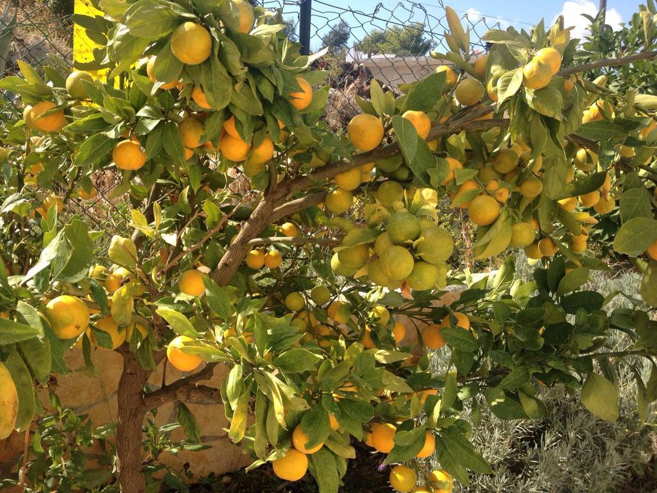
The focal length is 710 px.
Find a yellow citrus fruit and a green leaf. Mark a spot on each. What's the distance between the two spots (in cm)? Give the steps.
Yellow citrus fruit: pixel (67, 316), depth ≈ 90.4 cm
Green leaf: pixel (600, 398), depth ≈ 122.6 cm
Gap in the image plane ≈ 81.8 cm
Depth gap = 122.6 − 90.4 = 32.2 cm
Total distance = √(gap in the image plane² + depth gap²) = √(81.8² + 32.2²) = 87.9 cm
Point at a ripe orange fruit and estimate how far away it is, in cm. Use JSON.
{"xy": [191, 43], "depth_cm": 88.7}
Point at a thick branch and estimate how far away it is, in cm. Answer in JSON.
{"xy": [178, 388], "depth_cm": 141.5}
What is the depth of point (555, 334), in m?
1.299
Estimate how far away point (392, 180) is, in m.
1.210
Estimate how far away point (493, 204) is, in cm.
110.3
